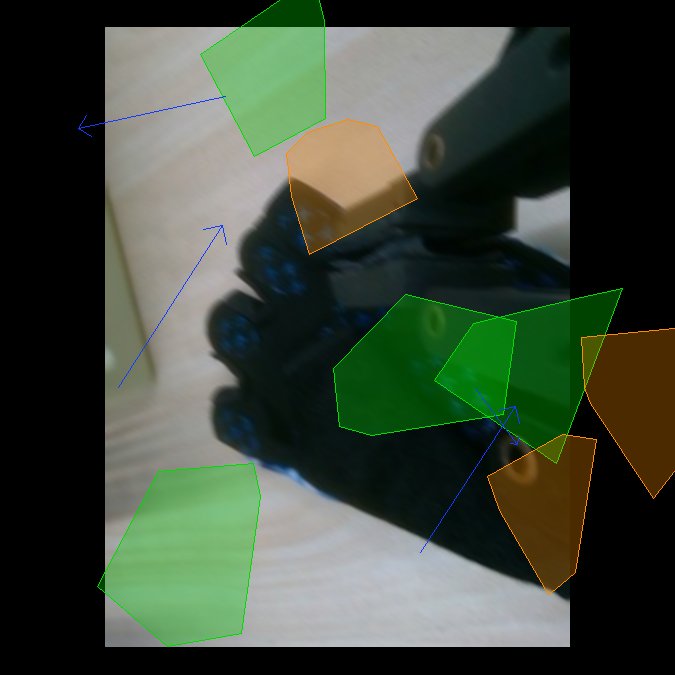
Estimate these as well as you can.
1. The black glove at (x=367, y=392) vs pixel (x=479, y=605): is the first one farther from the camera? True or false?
False
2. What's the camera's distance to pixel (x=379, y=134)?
11.9 cm
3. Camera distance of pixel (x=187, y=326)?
15.2 cm
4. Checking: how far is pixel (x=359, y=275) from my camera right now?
8.7 cm
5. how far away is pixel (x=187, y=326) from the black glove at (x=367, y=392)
9.0 cm
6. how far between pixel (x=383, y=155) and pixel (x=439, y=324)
7.2 cm
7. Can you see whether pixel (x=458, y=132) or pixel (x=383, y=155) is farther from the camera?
Pixel (x=383, y=155)
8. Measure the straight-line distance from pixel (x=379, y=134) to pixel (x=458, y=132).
6.6 cm
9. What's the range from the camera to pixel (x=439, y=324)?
6.8 cm
